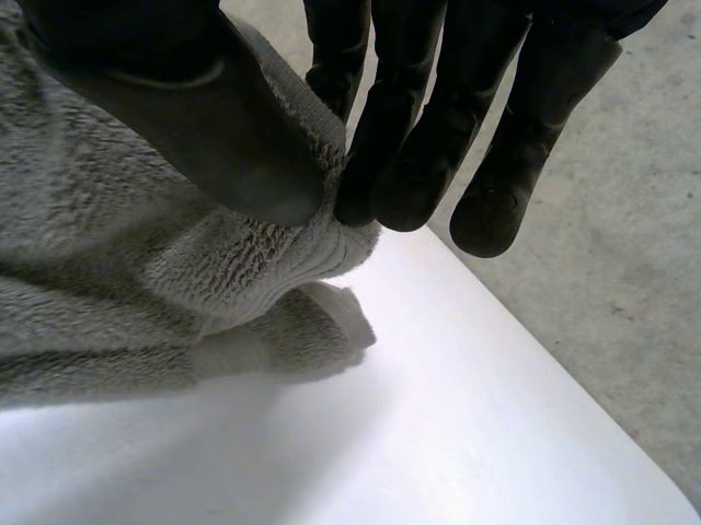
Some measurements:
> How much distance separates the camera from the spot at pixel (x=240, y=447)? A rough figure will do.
20cm
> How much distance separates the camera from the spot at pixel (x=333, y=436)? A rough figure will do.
24cm
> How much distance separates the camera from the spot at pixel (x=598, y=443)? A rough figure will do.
49cm
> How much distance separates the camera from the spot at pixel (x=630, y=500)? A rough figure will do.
43cm
